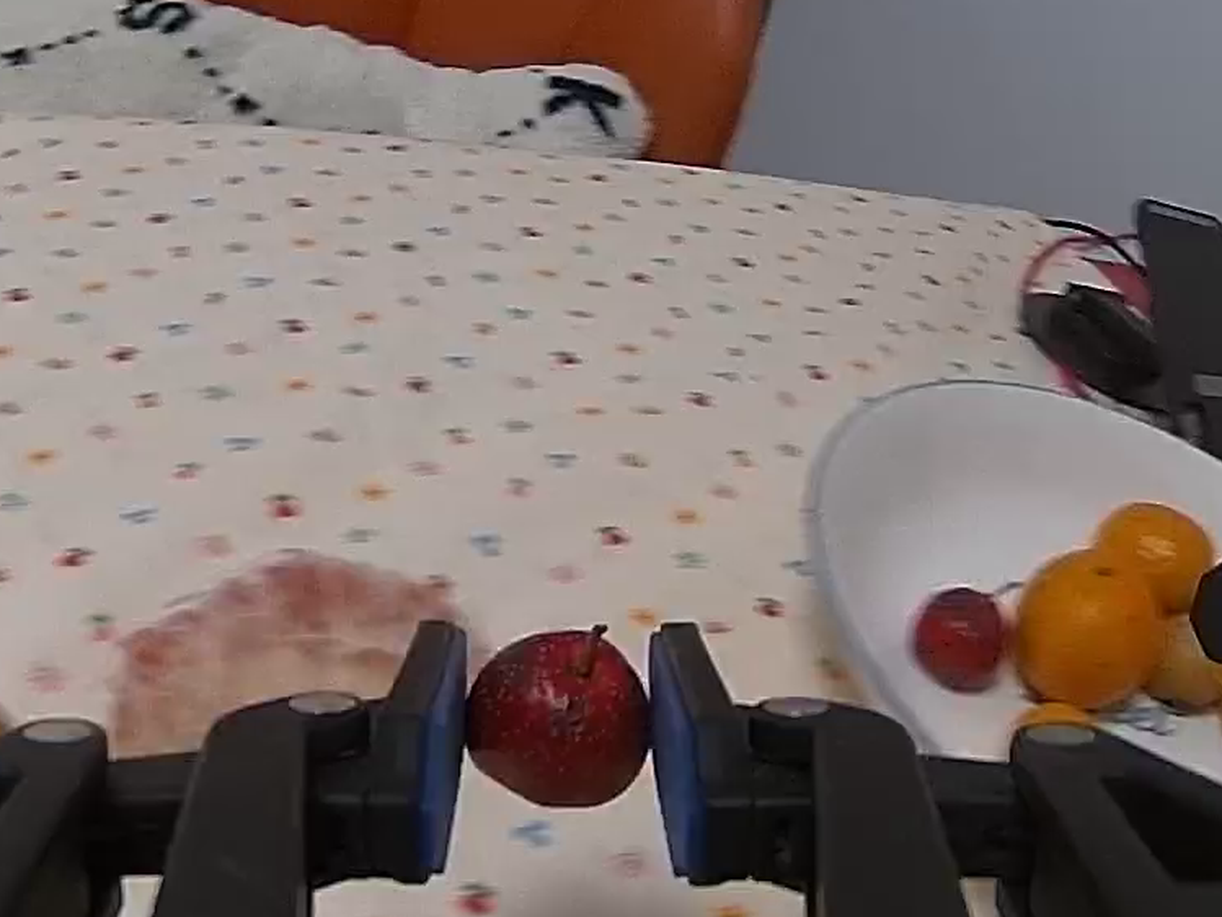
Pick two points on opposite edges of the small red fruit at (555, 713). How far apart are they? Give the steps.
True size ~ 2.1 cm
Opposite edges: (546, 633), (567, 807)
Size in the image = sqrt((567 - 546)**2 + (807 - 633)**2) = 175 px
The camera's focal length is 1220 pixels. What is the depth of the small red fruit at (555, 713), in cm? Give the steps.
Depth = focal length * true size / size in the image = 1220 * 2.1 / 175 = 14.6 cm
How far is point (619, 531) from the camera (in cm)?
32.9
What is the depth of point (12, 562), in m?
0.26
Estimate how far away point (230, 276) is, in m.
0.39
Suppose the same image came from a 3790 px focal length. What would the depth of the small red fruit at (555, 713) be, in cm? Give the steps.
Depth = focal length * true size / size in the image = 3790 * 2.1 / 175 = 45.5 cm
